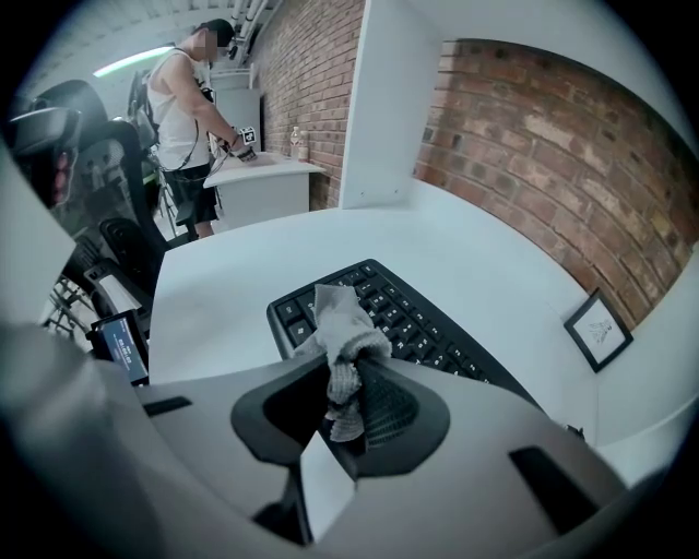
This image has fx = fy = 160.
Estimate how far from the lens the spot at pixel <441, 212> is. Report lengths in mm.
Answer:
Roughly 392 mm.
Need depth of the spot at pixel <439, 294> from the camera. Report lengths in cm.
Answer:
The depth is 20.8 cm.
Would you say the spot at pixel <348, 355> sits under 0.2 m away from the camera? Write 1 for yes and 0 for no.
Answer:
1
